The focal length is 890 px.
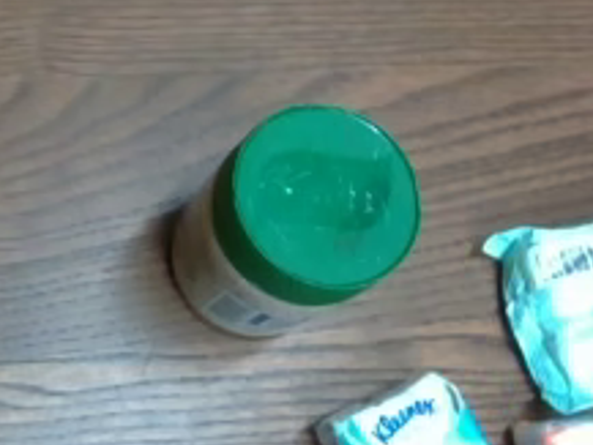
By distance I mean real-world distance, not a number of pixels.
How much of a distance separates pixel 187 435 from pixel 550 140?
0.732 ft

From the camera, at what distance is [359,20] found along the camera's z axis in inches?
17.17

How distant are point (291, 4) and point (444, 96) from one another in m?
0.082

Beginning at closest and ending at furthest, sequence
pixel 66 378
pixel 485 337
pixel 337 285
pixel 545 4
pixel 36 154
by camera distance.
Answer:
pixel 337 285 → pixel 66 378 → pixel 36 154 → pixel 485 337 → pixel 545 4

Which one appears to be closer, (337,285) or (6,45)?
(337,285)

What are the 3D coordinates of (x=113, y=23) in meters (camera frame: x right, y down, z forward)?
(-0.081, -0.089, 0.391)

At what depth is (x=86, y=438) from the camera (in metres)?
0.331

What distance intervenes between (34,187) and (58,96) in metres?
0.043

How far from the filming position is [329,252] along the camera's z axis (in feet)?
0.975

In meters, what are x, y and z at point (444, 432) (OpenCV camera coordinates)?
(0.053, 0.079, 0.353)

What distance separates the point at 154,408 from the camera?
1.130 feet

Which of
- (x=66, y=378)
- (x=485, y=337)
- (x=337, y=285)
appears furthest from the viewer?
(x=485, y=337)

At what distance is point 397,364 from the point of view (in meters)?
0.388

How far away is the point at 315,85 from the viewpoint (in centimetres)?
41.7

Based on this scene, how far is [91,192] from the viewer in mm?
362

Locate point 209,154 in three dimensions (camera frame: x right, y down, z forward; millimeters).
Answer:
(-38, -29, 387)

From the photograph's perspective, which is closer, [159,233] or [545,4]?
[159,233]

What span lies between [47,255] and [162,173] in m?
0.062

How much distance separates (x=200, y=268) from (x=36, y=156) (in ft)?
0.297

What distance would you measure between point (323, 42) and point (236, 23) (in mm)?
42

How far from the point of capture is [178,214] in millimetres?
373

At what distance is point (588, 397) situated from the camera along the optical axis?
39.2 centimetres

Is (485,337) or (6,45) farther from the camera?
(485,337)
